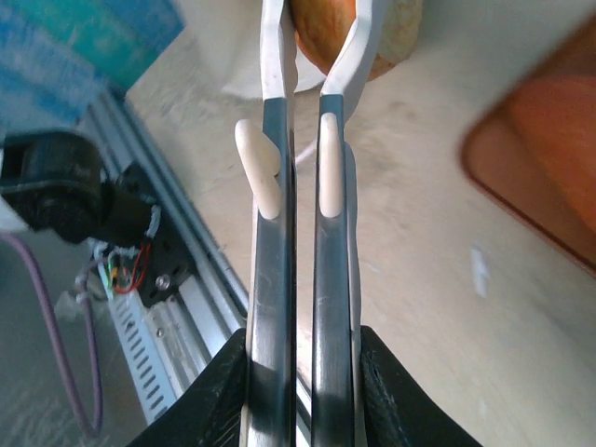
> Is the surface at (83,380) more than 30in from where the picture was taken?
No
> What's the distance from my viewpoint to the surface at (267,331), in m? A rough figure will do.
About 0.08m
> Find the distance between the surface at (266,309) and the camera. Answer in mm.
About 82mm
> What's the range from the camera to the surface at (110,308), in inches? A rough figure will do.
About 16in
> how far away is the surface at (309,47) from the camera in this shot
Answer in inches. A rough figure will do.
About 6in
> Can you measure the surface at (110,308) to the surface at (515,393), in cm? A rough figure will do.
About 39cm
